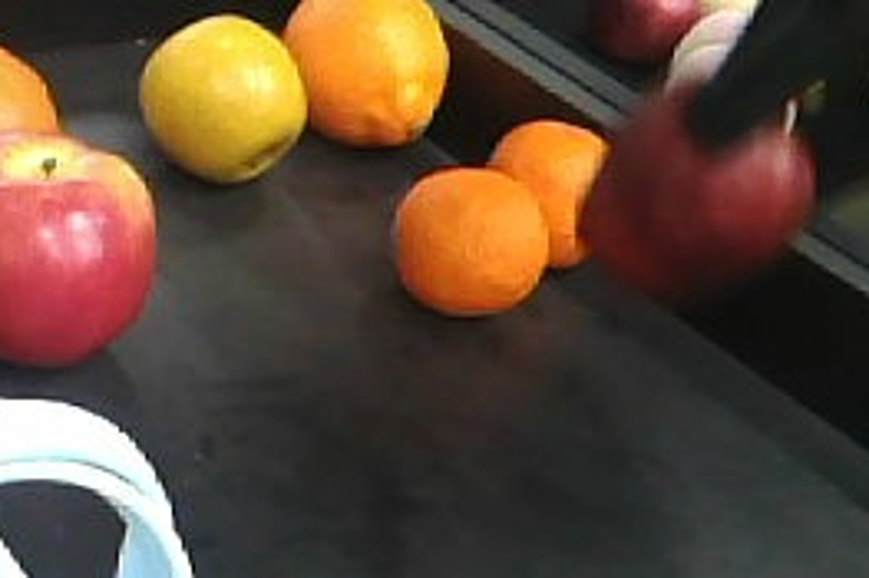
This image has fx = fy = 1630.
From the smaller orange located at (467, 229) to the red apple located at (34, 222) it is 218 mm.
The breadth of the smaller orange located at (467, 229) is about 72 mm.
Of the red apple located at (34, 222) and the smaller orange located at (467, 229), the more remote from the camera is the smaller orange.
